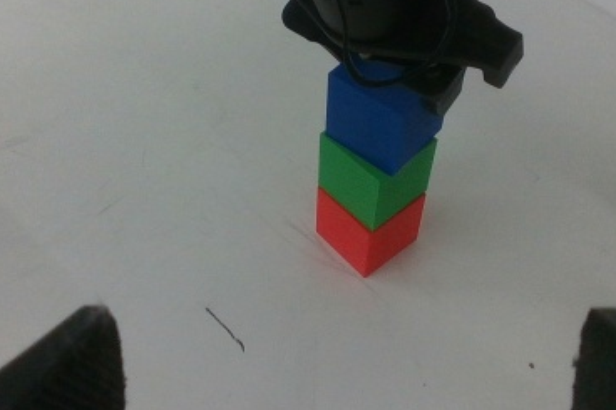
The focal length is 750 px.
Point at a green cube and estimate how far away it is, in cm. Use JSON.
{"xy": [372, 191], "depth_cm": 44.3}
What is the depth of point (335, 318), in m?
0.476
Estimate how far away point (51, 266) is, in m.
0.491
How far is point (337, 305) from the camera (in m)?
0.482
